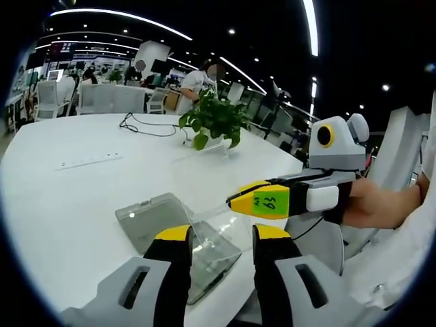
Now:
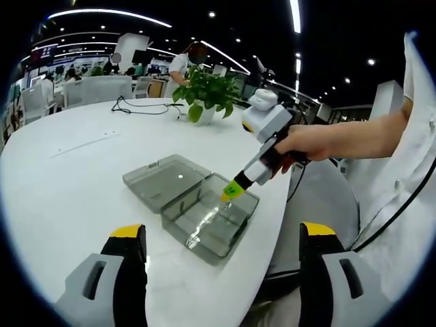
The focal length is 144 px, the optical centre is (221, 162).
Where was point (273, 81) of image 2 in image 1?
[288, 103]
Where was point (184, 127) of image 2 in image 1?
[188, 154]
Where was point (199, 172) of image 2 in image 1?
[189, 216]
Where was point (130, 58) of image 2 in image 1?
[149, 66]
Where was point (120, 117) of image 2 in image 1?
[126, 135]
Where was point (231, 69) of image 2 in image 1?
[248, 88]
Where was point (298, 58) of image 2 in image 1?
[314, 82]
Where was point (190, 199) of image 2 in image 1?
hidden
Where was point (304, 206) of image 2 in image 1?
hidden
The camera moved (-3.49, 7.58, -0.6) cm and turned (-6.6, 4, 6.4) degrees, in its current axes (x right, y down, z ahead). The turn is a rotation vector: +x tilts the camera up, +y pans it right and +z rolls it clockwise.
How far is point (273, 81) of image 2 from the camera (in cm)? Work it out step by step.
In image 1: (288, 103)
Lens distortion: too large to triangulate
Depth by eye ~ 479.6 cm
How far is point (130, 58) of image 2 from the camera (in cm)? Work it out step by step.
In image 1: (149, 66)
Lens distortion: too large to triangulate
Depth by eye ~ 253.3 cm
